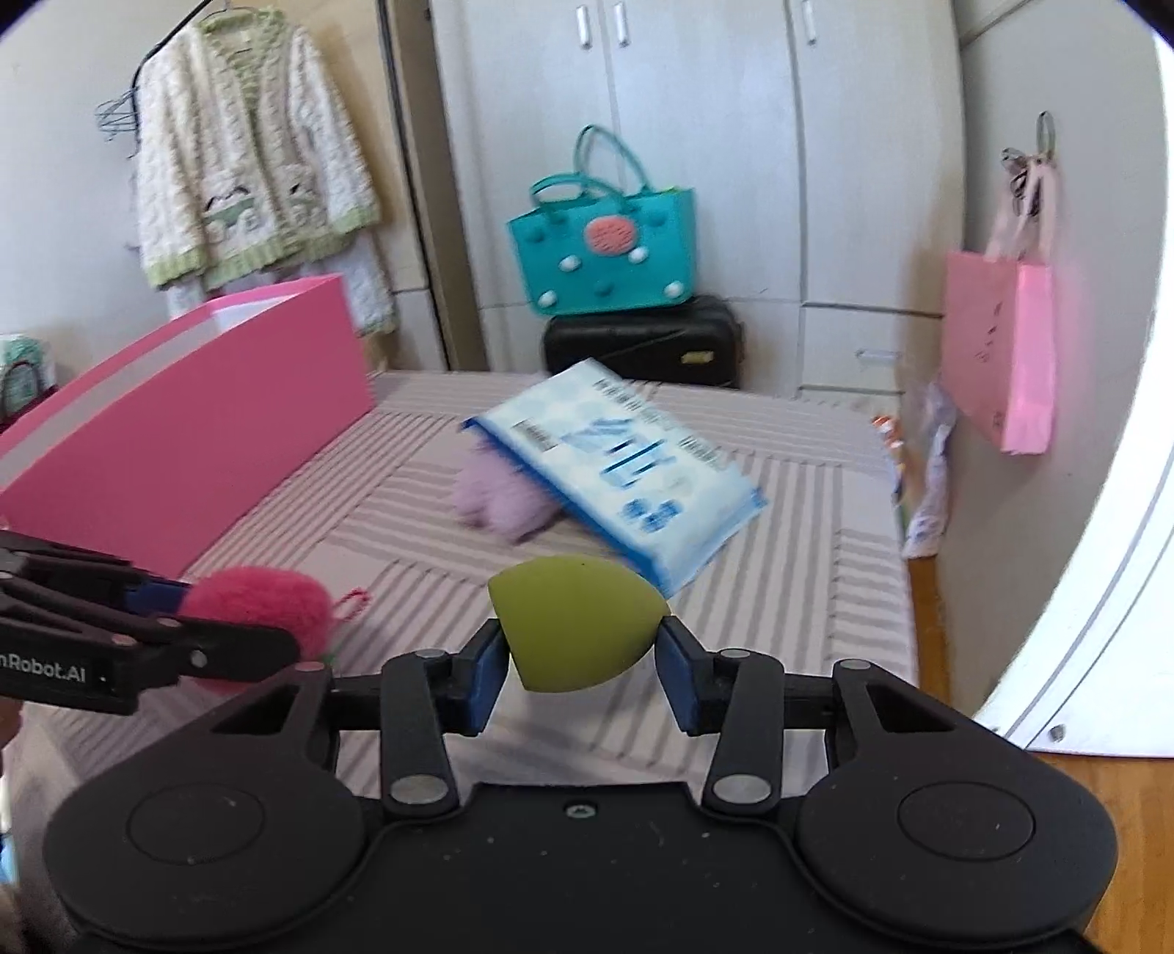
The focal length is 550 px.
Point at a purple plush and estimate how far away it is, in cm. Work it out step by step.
Pixel: (495, 494)
Edge pixels: (481, 526), (522, 472)
Apparent size = √((522 − 481)² + (526 − 472)²) = 68 px
Physical size ≈ 3.3 cm
Distance = focal length × physical size / apparent size = 550 × 3.3 / 68 = 26.7 cm
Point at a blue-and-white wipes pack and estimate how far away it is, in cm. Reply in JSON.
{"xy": [650, 485], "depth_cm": 24.0}
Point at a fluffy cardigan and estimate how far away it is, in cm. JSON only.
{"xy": [254, 173], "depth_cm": 82.0}
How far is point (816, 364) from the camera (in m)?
1.059
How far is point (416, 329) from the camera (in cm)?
135.8
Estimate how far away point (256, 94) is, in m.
0.756
